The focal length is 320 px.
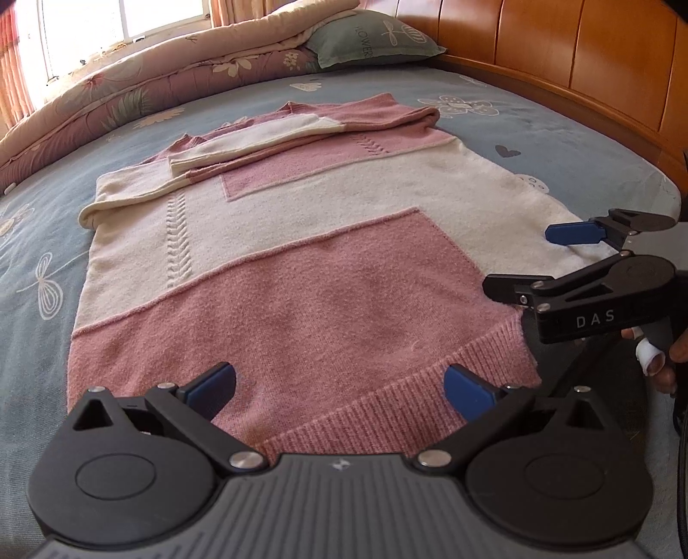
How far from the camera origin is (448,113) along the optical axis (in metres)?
0.482

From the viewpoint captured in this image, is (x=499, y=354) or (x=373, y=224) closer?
(x=499, y=354)

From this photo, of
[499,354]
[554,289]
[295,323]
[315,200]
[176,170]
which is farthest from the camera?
[176,170]

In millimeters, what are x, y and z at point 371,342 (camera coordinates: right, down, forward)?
(17, 29, 176)

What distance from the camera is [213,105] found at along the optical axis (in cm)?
64.0

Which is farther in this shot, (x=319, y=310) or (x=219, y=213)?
(x=219, y=213)

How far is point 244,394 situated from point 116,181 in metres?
0.382

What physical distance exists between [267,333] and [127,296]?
0.407 feet

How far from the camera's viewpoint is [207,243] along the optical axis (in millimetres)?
237

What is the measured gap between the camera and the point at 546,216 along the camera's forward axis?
0.254 meters

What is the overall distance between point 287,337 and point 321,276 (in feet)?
0.157

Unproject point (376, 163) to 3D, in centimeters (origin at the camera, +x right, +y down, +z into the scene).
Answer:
(3.8, -13.3, 31.8)

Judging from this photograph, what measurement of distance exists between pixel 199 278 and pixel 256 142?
0.231m

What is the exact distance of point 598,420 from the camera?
61 mm

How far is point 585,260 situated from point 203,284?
300 mm

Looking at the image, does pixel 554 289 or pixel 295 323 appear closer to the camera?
pixel 554 289

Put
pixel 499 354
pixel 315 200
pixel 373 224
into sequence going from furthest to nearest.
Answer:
pixel 315 200, pixel 373 224, pixel 499 354

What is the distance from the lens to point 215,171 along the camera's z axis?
0.329 m

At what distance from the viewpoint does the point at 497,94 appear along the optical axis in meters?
0.619

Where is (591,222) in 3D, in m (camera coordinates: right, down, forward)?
(0.203, -0.055, 0.197)

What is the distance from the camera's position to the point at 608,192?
29.5 cm

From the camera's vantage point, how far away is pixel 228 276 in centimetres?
20.8

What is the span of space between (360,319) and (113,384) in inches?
6.33
